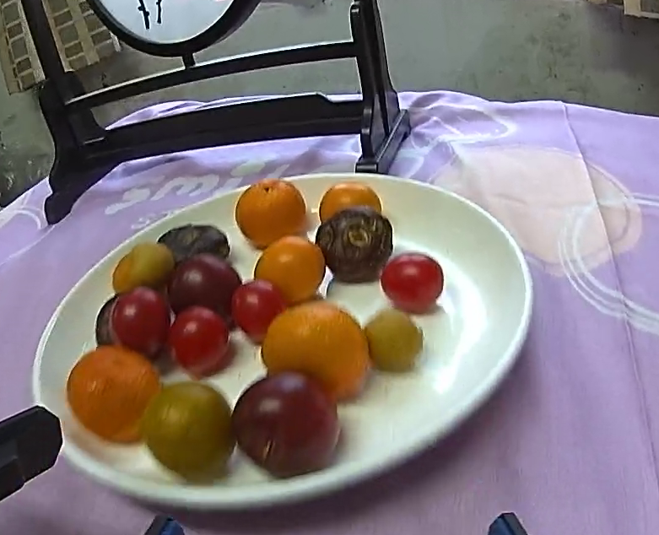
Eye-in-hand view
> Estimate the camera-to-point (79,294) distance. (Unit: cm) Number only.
29.1
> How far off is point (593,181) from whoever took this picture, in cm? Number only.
34.7
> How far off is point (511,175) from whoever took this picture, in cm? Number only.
36.9
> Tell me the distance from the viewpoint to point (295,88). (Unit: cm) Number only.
109.4
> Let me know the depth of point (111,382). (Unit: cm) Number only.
20.3
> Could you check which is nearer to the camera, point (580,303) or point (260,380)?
point (260,380)
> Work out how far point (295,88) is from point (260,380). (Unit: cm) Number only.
101.2
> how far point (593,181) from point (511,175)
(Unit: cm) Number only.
6.2
